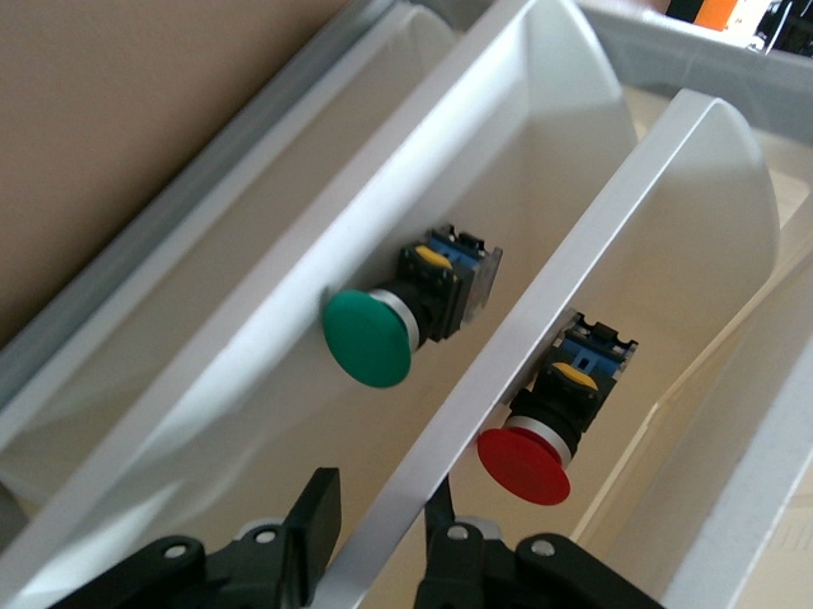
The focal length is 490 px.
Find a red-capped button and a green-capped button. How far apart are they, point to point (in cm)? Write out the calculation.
Red-capped button: pixel (524, 464), depth ≈ 17.4 cm
Green-capped button: pixel (365, 338), depth ≈ 17.3 cm
Difference across the image ≈ 7.2 cm
Depth difference = 17.4 - 17.3 = 0.1 cm
Total distance = √(difference across the image² + depth difference²) = √(7.2² + 0.1²) = 7.2 cm
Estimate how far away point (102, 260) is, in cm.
18.9
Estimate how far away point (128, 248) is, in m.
0.189
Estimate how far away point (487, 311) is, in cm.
26.2
